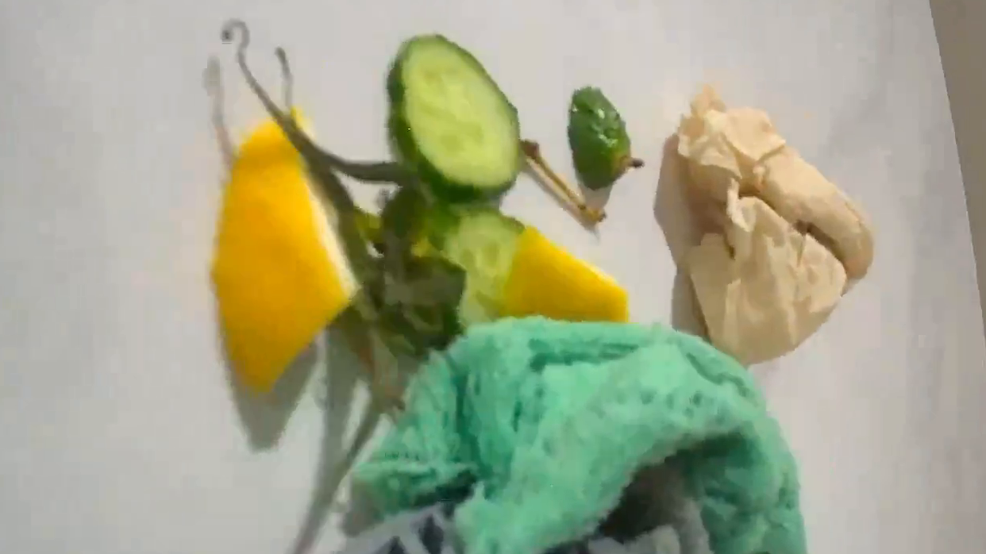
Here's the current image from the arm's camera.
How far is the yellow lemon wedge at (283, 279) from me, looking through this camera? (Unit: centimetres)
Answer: 9.2 cm
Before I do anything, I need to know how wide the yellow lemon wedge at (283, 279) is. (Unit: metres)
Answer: 0.016 m
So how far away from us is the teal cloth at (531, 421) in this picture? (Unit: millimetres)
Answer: 108 mm
